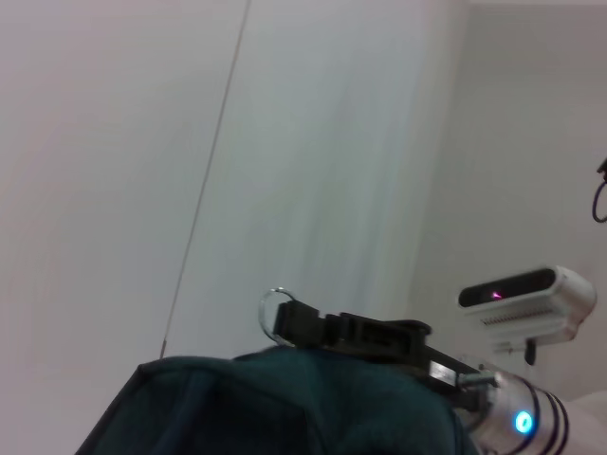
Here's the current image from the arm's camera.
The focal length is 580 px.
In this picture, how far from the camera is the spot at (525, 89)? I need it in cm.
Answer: ~158.1 cm
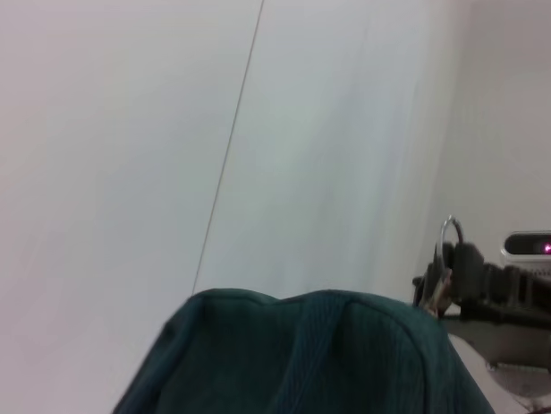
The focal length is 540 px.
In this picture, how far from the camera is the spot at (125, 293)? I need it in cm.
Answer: ~59.2 cm
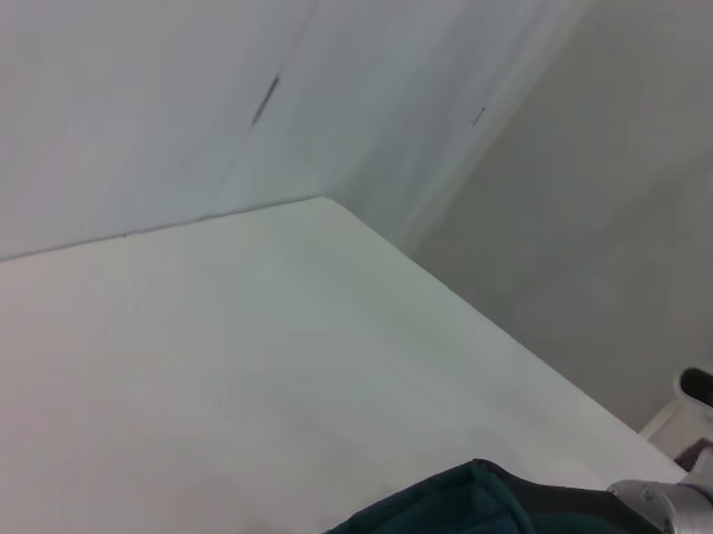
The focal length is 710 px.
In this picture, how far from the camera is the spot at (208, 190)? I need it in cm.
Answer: ~59.9 cm
